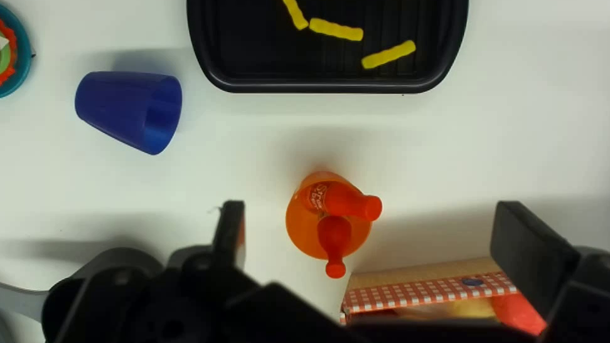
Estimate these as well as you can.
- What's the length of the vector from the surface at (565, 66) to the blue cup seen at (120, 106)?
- approx. 42.8 cm
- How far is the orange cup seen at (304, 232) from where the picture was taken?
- approx. 42.8 cm
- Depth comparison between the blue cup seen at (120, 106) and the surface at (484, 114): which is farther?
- the surface at (484, 114)
